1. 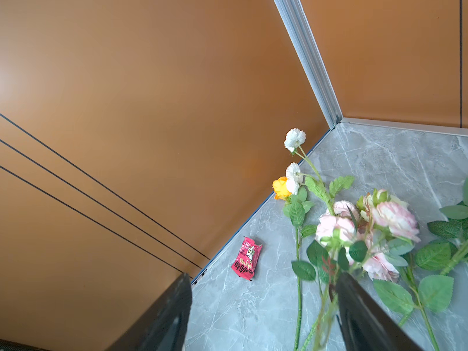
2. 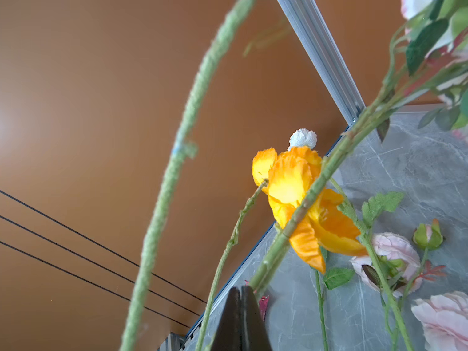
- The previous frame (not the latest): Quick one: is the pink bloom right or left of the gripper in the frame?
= right
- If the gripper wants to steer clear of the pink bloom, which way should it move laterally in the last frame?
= left
